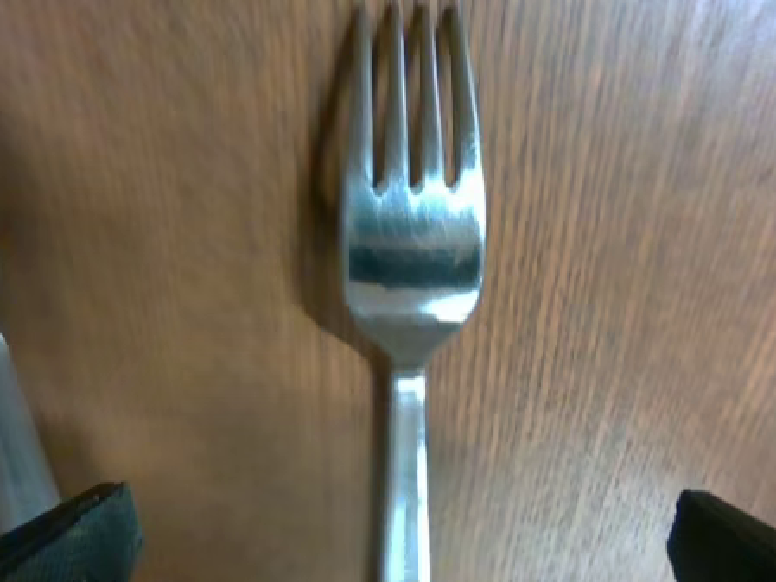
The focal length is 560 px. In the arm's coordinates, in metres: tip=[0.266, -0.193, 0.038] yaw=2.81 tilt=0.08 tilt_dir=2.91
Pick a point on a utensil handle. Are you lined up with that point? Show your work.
Utensil handle: at (7, 439)
Spot straight below the gripper: (385, 380)
Gap right in the image ≈ -0.091 m
Gap up in the image ≈ -0.013 m
Image right, in the arm's axes = (cos(yaw), sin(yaw)) = (cos(2.81), sin(2.81)) = (-0.946, 0.326)
Image up, in the arm's axes = (-sin(yaw), cos(yaw)) = (-0.326, -0.946)
Move = gap right · image right + gap up · image up = -0.091 · (-0.946, 0.326) + (-0.013) · (-0.326, -0.946) = (0.090, -0.017) m
Target = tip + move = (0.266, -0.193) + (0.090, -0.017) = (0.356, -0.210) m
Distance to move = √(0.090² + (-0.017)²) = 0.092 m
Lined up (within 0.02 m)? 0.092 ≥ 0.02, so no
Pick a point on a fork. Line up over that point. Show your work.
Fork: at (413, 225)
Spot straight below the gripper: (385, 380)
Gap right in the image ≈ 0.005 m
Gap up in the image ≈ 0.041 m
Image right, in the arm's axes = (cos(yaw), sin(yaw)) = (cos(2.81), sin(2.81)) = (-0.946, 0.326)
Image up, in the arm's axes = (-sin(yaw), cos(yaw)) = (-0.326, -0.946)
Move = gap right · image right + gap up · image up = 0.005 · (-0.946, 0.326) + 0.041 · (-0.326, -0.946) = (-0.018, -0.037) m
Target = tip + move = (0.266, -0.193) + (-0.018, -0.037) = (0.248, -0.230) m
Distance to move = √((-0.018)² + (-0.037)²) = 0.041 m
Lined up to begin with (within 0.02 m)? 0.041 ≥ 0.02, so no
